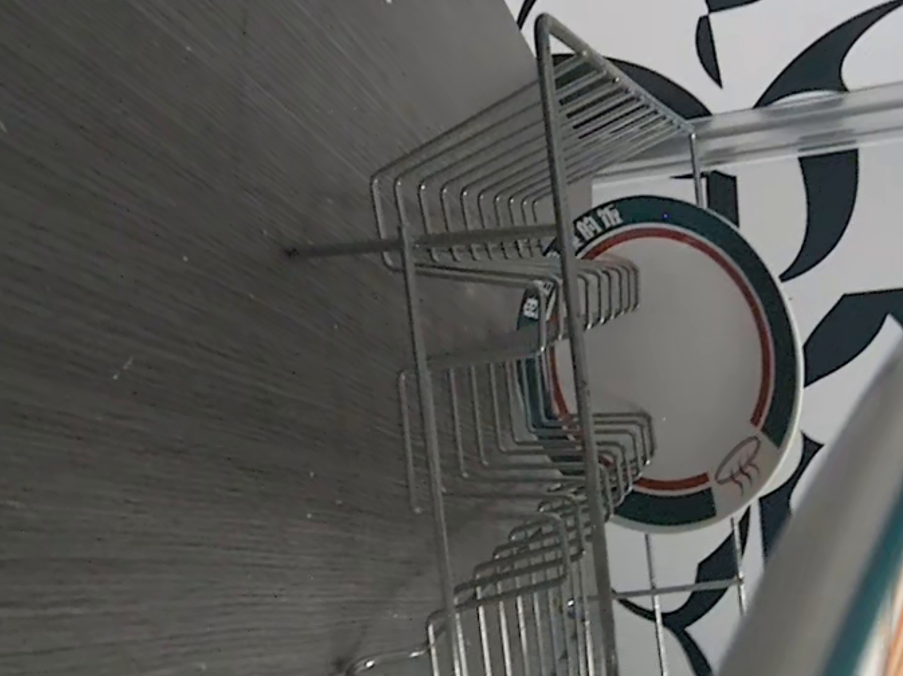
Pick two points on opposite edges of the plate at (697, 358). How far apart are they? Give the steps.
True size ≈ 12.6 cm
Edges: (586, 369), (799, 350)
Apparent size = √((799 − 586)² + (369 − 350)²) = 214 px
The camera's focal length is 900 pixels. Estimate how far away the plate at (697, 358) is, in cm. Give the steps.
Distance = focal length × true size ÷ apparent size = 900 × 12.6 ÷ 214 = 53.0 cm
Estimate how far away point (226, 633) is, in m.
0.277
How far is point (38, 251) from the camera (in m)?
0.220
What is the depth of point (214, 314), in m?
0.284
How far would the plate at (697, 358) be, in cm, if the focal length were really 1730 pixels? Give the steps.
Distance = focal length × true size ÷ apparent size = 1730 × 12.6 ÷ 214 = 101.9 cm
